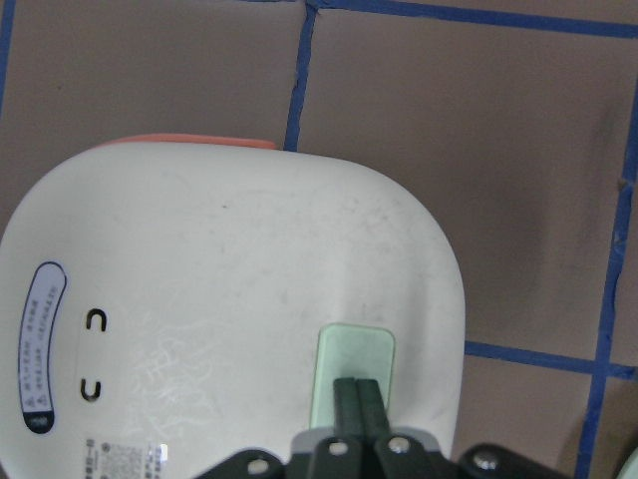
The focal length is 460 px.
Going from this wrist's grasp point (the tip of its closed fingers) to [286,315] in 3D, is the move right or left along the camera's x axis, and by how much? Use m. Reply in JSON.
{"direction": "left", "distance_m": 0.024}

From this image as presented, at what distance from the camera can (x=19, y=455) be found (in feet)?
0.557

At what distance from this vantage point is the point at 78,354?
16.8cm

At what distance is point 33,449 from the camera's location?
16.9 centimetres

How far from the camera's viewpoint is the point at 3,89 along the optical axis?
0.370 meters

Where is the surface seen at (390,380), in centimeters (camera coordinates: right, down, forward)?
(2.3, 5.0, 15.9)

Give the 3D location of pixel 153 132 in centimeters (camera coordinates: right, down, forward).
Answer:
(-13.4, -8.1, 35.9)

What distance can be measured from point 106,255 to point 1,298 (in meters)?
0.046

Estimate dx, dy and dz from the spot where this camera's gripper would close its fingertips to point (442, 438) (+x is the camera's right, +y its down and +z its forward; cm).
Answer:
(3.1, 1.3, 0.6)

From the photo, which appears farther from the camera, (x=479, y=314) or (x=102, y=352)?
(x=479, y=314)

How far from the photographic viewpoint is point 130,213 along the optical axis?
16.6 centimetres

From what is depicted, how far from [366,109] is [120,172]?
8.52 inches

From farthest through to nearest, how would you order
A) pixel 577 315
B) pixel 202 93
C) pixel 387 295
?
pixel 202 93 > pixel 577 315 > pixel 387 295

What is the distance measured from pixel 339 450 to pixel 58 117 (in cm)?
36.4

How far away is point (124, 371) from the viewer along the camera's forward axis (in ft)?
0.543

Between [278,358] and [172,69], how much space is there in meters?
0.280

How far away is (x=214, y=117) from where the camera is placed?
0.354m

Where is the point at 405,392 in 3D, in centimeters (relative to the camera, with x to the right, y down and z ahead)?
(2.8, 5.4, 16.1)

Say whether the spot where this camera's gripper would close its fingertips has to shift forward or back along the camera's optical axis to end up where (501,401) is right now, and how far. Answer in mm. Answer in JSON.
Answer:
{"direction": "forward", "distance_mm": 177}

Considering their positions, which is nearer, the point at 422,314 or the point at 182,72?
the point at 422,314

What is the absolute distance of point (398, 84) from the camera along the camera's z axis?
1.118ft

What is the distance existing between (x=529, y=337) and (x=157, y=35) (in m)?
0.363

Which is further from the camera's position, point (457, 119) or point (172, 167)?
point (457, 119)

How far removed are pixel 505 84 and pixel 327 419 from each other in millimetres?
277

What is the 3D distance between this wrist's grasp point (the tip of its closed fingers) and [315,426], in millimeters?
16

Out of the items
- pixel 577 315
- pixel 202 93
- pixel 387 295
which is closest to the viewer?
pixel 387 295

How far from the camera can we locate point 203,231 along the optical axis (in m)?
0.164
